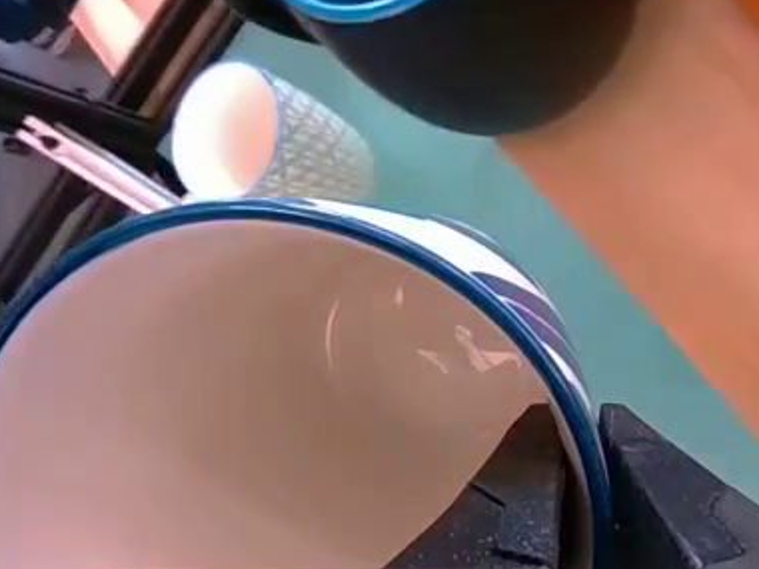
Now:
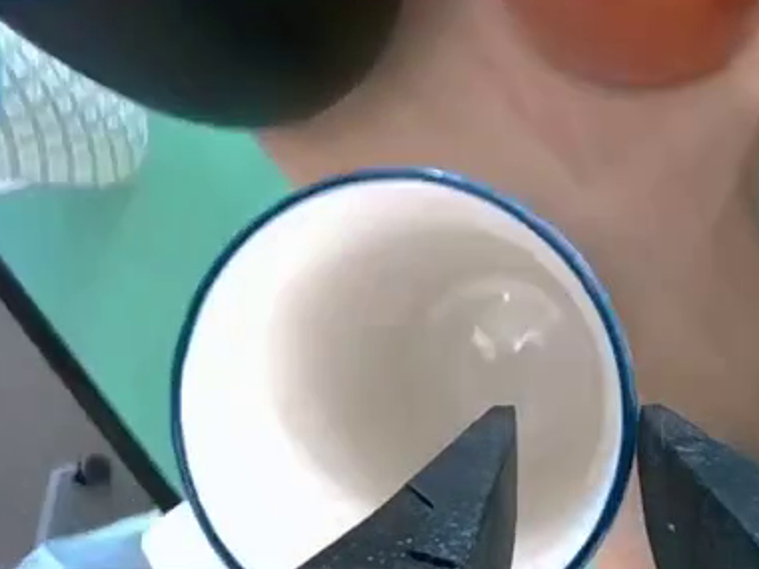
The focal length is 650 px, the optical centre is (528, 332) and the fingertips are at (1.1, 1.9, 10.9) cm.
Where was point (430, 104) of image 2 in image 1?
[660, 98]
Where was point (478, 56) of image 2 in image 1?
[704, 46]
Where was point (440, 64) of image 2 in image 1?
[668, 59]
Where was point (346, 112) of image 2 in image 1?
[582, 116]
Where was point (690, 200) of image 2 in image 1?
out of view
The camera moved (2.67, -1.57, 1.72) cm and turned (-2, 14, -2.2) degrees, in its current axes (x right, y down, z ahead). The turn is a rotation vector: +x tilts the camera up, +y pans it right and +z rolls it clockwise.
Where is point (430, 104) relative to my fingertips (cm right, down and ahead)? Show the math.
Match in image 1: (660, 98)
Lens distortion: small
Corrected for the turn = (660, 98) rotated by (2, -14, 2.2) degrees = (509, 79)
Disparity in x = 509 - 430 = 79 px
Pixels from centre = 509 - 528 = -19 px
Depth = (focal length * move right - pixels from centre * move ahead) / disparity = (650 * 2.67 - (-19) * 1.72) / 79 = (1735.5 - (-32.68)) / 79 = 1768.18 / 79 = 22.4 cm
Right of the camera = (x - centre x) * depth / focal length = (430 - 528) * 22.4 / 650 = -3.4 cm
Down from the camera = (y - centre y) * depth / focal length = (104 - 332) * 22.4 / 650 = -7.9 cm
From the fingertips = (right, down, depth) - fingertips = (-3.4, -7.9, 22.4) - (1.1, 1.9, 10.9) = (-4.5, -9.8, 11.5) cm
Between the fingers? no
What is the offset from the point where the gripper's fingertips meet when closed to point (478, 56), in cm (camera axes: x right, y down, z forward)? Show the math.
Match in image 1: (704, 46)
Lens distortion: small
Corrected for the turn = (704, 46) rotated by (2, -14, 2.2) degrees = (553, 33)
Disparity in x = 553 - 478 = 75 px
Pixels from centre = 553 - 528 = 25 px
Depth = (focal length * move right - pixels from centre * move ahead) / disparity = (650 * 2.67 - 25 * 1.72) / 75 = (1735.5 - 43) / 75 = 1692.5 / 75 = 22.6 cm
Right of the camera = (x - centre x) * depth / focal length = (478 - 528) * 22.6 / 650 = -1.7 cm
Down from the camera = (y - centre y) * depth / focal length = (56 - 332) * 22.6 / 650 = -9.6 cm
From the fingertips = (right, down, depth) - fingertips = (-1.7, -9.6, 22.6) - (1.1, 1.9, 10.9) = (-2.8, -11.5, 11.7) cm
Between the fingers? no
